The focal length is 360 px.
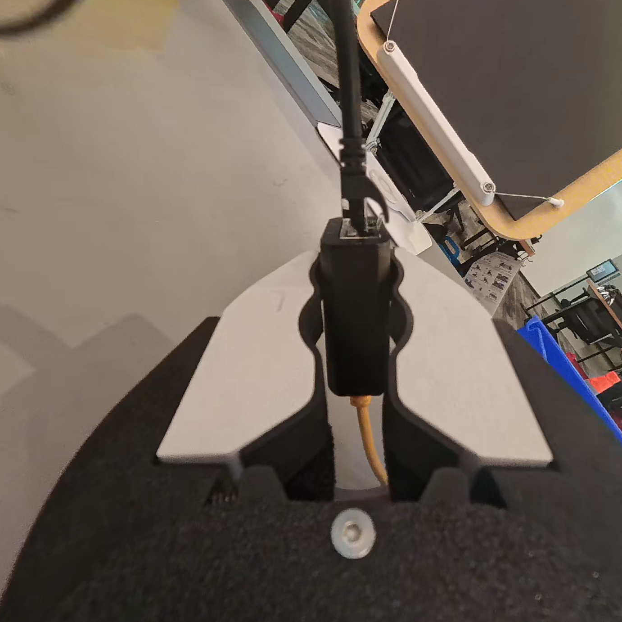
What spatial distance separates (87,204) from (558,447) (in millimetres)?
210

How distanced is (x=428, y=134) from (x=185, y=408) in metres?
0.413

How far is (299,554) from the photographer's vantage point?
0.050m

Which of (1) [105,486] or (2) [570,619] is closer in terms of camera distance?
(2) [570,619]

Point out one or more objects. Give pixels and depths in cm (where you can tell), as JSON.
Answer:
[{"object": "orange cord", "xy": [369, 434]}, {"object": "switch", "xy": [357, 317], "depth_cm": 11.1}]

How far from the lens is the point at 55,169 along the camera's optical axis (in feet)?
0.607

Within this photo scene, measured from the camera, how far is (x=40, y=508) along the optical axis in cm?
12.6

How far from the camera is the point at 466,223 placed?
15.205 feet

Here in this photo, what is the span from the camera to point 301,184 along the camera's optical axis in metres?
0.358

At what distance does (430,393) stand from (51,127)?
8.88 inches

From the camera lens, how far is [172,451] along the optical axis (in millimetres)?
69

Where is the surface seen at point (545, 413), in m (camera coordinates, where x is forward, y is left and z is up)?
(0.066, -0.046, -0.020)

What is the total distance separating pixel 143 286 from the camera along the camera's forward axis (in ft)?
0.606

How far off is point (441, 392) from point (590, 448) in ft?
0.088

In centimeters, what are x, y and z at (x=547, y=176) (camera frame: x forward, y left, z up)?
(36.2, -26.7, 15.2)

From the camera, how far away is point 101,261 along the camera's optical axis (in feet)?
0.582
